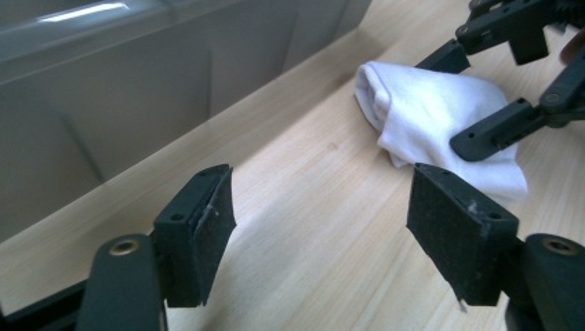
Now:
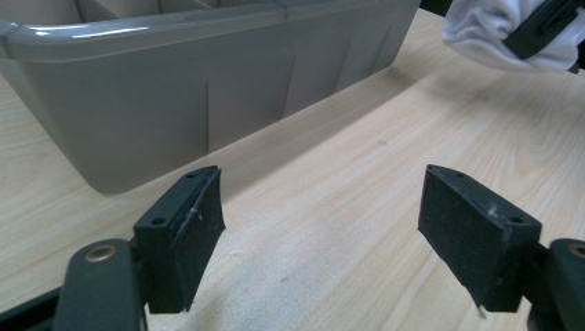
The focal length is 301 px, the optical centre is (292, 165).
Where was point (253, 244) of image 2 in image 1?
hidden
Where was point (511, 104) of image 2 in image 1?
[486, 81]
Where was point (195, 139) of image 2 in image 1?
[76, 172]
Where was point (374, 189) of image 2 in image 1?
[314, 215]
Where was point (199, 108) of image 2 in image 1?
[66, 142]
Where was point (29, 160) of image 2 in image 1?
out of view
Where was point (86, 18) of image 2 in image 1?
out of view
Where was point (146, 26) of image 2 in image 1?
out of view
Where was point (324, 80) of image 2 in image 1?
[265, 64]
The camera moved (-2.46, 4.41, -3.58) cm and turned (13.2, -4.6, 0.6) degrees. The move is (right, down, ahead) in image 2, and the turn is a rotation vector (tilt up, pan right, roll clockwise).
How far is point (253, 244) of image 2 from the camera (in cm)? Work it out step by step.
In image 1: hidden, so can't triangulate
Depth ~ 13.6 cm
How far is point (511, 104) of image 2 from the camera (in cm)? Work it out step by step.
In image 1: (486, 81)
Lens distortion: small
With the camera's turn undone = (486, 81) rotated by (-13.2, 4.6, -0.6) degrees = (513, 148)
Disparity in y = 148 - 104 = 44 px
Pixels from centre = 148 - 165 = -17 px
Depth = (focal length * move down - pixels from centre * move ahead) / disparity = (301 * 4.41 - (-17) * (-3.58)) / 44 = (1327.41 - 60.86) / 44 = 1266.55 / 44 = 28.8 cm
